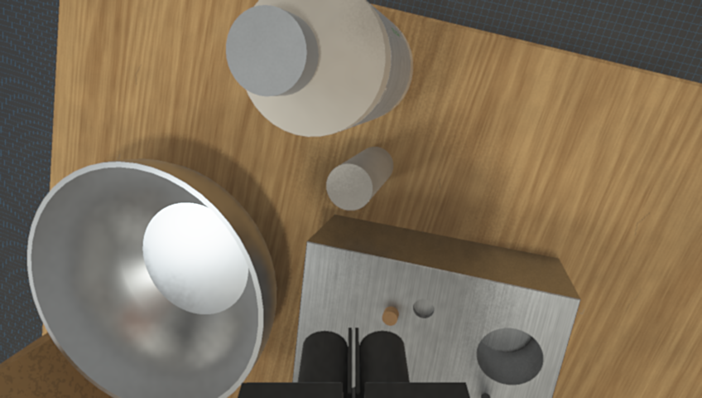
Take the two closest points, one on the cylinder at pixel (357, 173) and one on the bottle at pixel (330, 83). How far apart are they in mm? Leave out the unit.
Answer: 18
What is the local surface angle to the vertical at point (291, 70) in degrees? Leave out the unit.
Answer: 90
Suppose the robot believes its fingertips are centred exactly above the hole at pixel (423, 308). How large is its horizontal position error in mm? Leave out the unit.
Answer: 52
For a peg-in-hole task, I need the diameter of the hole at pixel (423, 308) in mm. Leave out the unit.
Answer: 12
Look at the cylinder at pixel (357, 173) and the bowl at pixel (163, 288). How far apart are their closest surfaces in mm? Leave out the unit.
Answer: 62
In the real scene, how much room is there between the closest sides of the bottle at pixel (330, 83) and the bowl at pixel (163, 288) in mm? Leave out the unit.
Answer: 73
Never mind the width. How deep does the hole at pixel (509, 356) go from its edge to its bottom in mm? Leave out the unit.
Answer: 34
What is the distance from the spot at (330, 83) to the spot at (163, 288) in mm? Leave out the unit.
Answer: 268
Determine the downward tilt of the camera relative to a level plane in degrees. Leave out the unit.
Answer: 70
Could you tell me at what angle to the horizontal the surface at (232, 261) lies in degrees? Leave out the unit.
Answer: 0
